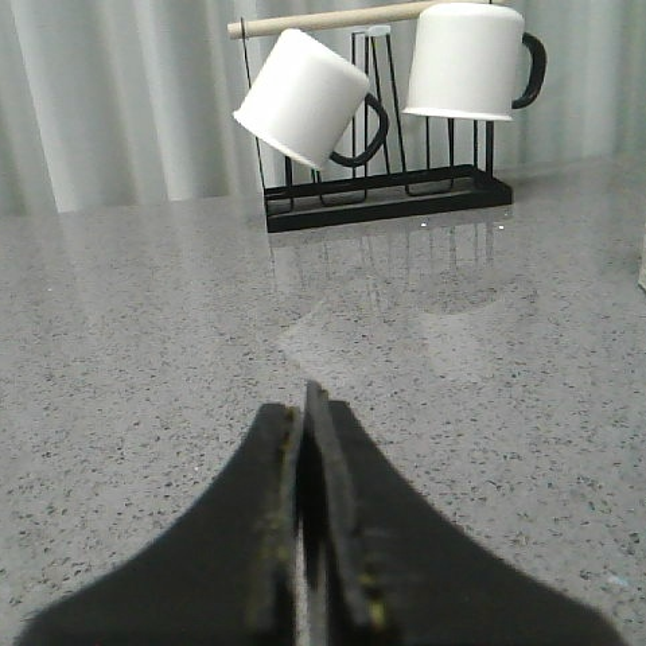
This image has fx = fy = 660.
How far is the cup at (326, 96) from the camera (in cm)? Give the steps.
True size ≈ 8.8 cm
Edge pixels: (288, 157), (348, 62)
Size in pixels = √((348 - 288)² + (157 - 62)²) = 112 px
Distance from the camera = focal length · true size / size in pixels = 660 · 8.8 / 112 = 51.9 cm
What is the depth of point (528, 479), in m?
0.250
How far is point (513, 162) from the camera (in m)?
0.780
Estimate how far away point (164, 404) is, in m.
0.333
